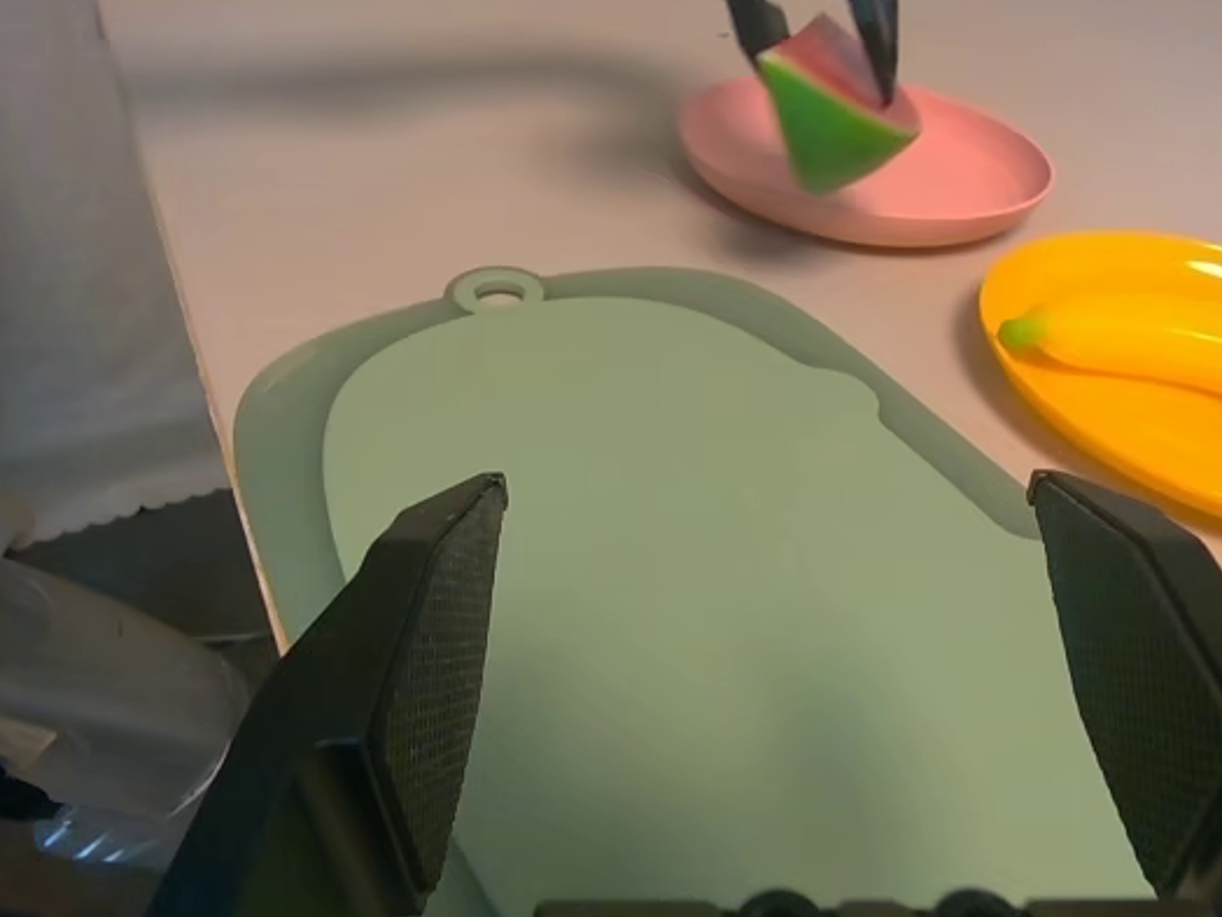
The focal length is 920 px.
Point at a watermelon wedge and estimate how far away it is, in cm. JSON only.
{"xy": [838, 129], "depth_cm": 34.4}
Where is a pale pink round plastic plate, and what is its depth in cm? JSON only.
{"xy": [973, 176], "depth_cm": 47.3}
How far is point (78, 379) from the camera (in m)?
1.090
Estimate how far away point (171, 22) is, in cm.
57.0
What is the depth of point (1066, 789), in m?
0.218
